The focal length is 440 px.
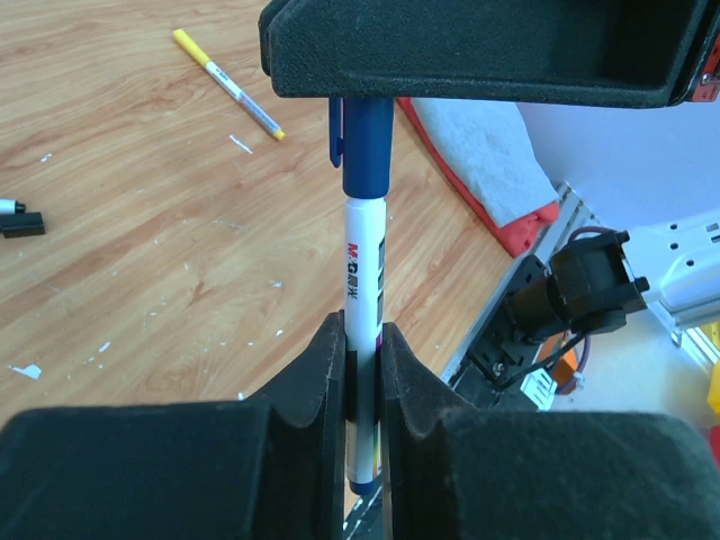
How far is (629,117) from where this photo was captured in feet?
2.00

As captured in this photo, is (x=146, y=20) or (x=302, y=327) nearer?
(x=302, y=327)

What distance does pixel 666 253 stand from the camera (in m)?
0.37

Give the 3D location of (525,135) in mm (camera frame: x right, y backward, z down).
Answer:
(227, -623, -197)

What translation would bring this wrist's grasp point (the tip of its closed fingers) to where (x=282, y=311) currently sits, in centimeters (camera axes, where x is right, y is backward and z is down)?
(-7.0, -22.2, 1.3)

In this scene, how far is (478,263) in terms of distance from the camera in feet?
1.72

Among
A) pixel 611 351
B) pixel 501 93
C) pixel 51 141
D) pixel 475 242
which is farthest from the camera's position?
pixel 611 351

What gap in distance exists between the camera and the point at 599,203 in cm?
70.6

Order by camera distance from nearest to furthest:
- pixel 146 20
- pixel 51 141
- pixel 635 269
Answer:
1. pixel 51 141
2. pixel 635 269
3. pixel 146 20

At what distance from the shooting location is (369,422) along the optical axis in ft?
0.41

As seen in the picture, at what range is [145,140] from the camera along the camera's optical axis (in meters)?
0.37

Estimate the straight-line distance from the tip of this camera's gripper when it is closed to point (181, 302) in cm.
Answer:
23.0

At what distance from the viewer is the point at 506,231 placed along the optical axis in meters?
0.55

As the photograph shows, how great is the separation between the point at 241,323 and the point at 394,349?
0.26 m

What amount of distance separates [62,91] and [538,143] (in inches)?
24.70

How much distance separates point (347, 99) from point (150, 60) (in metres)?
0.40

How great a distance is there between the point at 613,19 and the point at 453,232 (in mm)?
437

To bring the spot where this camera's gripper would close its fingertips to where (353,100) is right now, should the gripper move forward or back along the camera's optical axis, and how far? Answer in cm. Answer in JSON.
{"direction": "back", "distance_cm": 5.8}

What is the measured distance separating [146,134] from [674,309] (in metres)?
0.79

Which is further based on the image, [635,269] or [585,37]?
[635,269]

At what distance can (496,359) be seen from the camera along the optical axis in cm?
46.5

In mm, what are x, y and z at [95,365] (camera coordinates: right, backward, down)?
(-180, -287, 60)

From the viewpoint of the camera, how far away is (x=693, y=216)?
372 mm

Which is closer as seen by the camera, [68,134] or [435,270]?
[68,134]

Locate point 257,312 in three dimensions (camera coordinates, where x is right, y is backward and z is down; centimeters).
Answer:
(-9.0, -36.0, 3.1)

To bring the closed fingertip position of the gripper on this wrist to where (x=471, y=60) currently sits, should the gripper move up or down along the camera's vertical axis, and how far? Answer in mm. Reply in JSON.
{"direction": "up", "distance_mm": 61}

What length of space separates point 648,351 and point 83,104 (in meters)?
0.75
